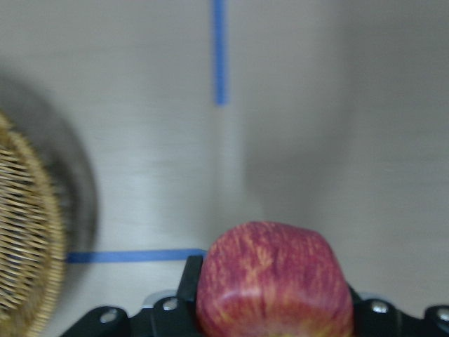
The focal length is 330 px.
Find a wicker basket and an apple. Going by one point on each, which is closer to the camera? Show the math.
Wicker basket: at (31, 226), depth ≈ 25.8 cm
Apple: at (271, 281), depth ≈ 10.9 cm
Comparison: 10.9 < 25.8
Closer to the camera: apple
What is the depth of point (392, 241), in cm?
25.0
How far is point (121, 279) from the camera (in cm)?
26.7
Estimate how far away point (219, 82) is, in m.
0.243
